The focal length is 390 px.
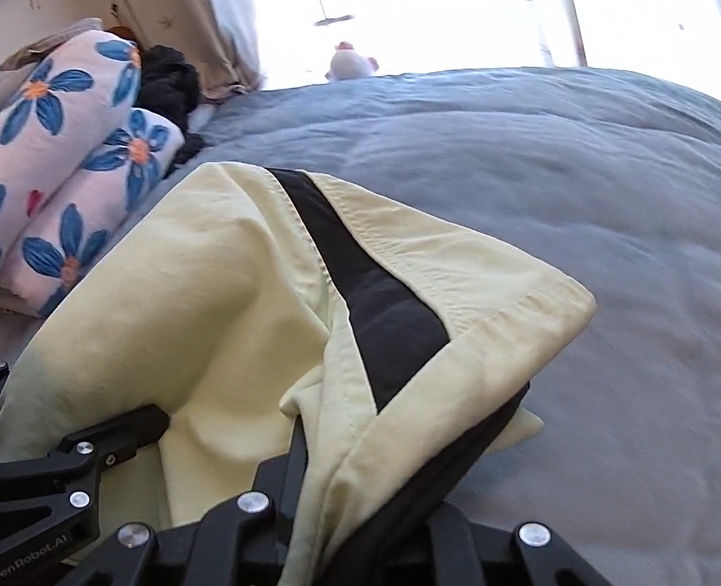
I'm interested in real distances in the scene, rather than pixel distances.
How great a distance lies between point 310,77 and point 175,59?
45.5cm

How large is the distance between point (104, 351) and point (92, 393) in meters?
0.02

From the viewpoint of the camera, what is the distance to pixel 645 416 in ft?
0.75

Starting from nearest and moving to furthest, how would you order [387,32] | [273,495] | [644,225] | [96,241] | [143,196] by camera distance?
[273,495] < [644,225] < [96,241] < [143,196] < [387,32]

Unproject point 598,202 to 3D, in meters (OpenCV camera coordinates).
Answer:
(0.299, -0.118, 0.414)

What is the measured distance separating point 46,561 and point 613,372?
354 millimetres

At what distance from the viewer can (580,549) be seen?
0.18 metres

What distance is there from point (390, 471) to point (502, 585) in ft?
0.12

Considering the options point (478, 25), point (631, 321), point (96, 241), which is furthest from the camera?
point (478, 25)

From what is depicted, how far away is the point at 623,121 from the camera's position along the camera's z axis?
55.0cm

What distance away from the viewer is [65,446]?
0.10 m

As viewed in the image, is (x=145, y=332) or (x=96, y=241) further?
(x=96, y=241)

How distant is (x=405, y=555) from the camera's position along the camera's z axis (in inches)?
2.65

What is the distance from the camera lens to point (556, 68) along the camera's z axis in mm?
803

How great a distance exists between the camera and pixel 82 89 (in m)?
0.54

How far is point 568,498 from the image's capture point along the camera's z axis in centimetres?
20.7

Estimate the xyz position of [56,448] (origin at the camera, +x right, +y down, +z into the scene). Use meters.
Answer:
(-0.112, 0.056, 0.102)

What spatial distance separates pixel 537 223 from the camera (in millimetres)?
414

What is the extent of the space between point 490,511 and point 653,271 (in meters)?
0.30

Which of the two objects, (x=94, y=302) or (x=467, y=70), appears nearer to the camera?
(x=94, y=302)

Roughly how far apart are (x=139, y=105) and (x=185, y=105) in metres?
0.18

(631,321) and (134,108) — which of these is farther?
(134,108)

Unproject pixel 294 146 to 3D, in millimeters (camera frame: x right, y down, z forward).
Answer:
(-122, -281, 699)
